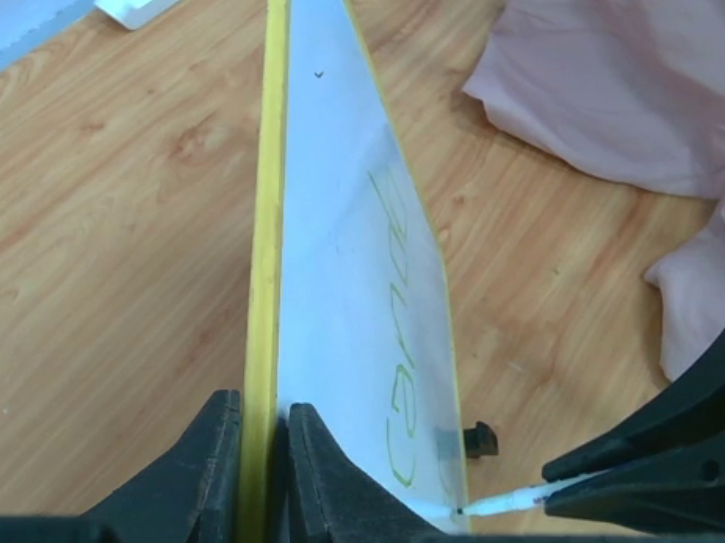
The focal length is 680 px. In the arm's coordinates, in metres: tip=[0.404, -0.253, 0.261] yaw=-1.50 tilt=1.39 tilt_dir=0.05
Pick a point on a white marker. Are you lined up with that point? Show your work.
White marker: at (525, 498)
Going straight down, the gripper lands at: (263, 413)
Error right in the image ≈ 0.140 m
Error up in the image ≈ 0.033 m (measured parallel to the ground, though from here the point appears below the landing spot)
Image right, in the arm's axes = (cos(yaw), sin(yaw)) = (cos(-1.50), sin(-1.50)) = (0.071, -0.997)
Image up, in the arm's axes = (-sin(yaw), cos(yaw)) = (0.997, 0.071)
Move = error right × image right + error up × image up = 0.140 × (0.071, -0.997) + 0.033 × (0.997, 0.071) = (0.043, -0.137) m
New position = tip + move = (0.404, -0.253) + (0.043, -0.137) = (0.447, -0.390) m
Length of the move = √(0.043² + (-0.137)²) = 0.144 m
Lined up (within 0.02 m)? 0.144 ≥ 0.02, so no
